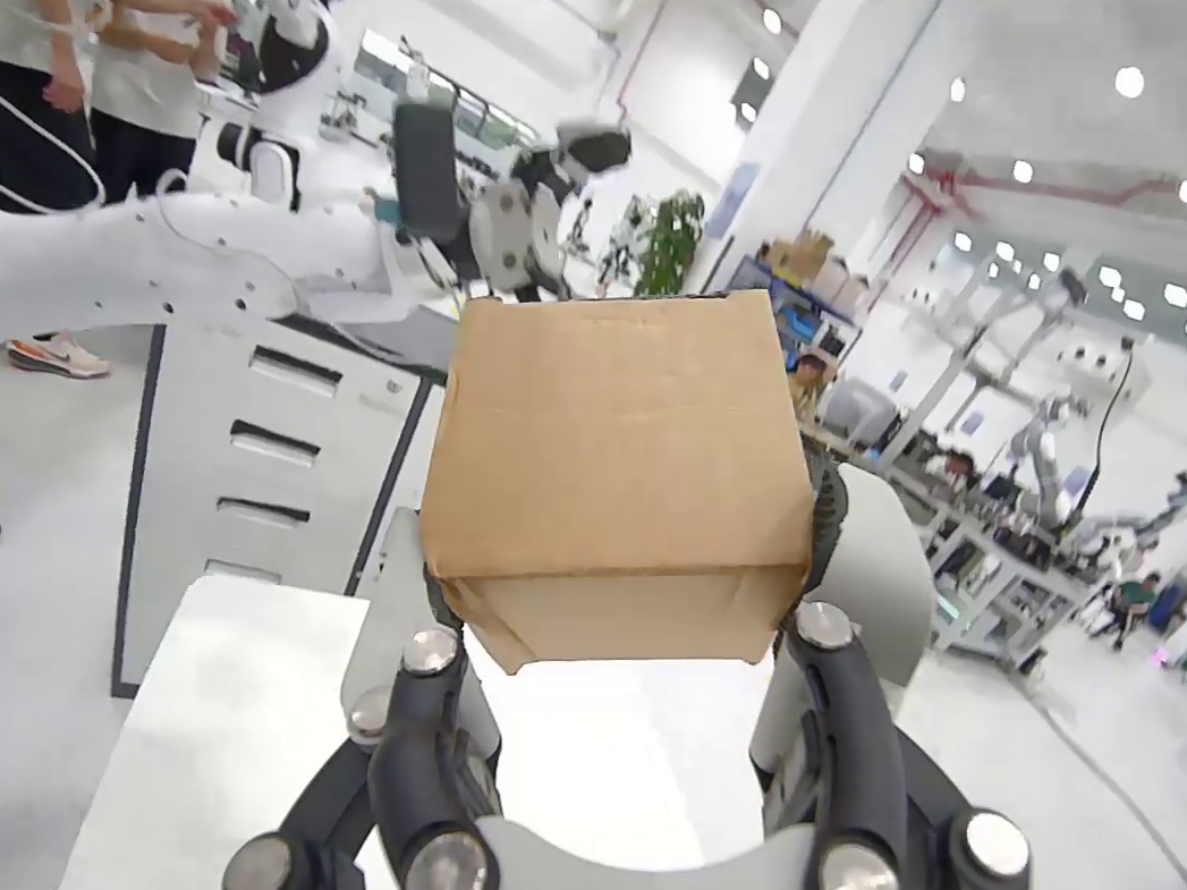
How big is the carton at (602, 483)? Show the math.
Physical size ≈ 7.3 cm
Edge pixels: (425, 491), (808, 475)
Apparent size = √((808 − 425)² + (491 − 475)²) = 383 px
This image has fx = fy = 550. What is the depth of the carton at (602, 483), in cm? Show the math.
Depth = focal length × physical size ÷ apparent size = 550 × 7.3 ÷ 383 = 10.5 cm
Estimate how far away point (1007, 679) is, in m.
3.943
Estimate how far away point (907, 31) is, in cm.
411.3
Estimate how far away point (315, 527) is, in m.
0.977
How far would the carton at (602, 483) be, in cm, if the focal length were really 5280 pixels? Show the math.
Depth = focal length × physical size ÷ apparent size = 5280 × 7.3 ÷ 383 = 100.6 cm
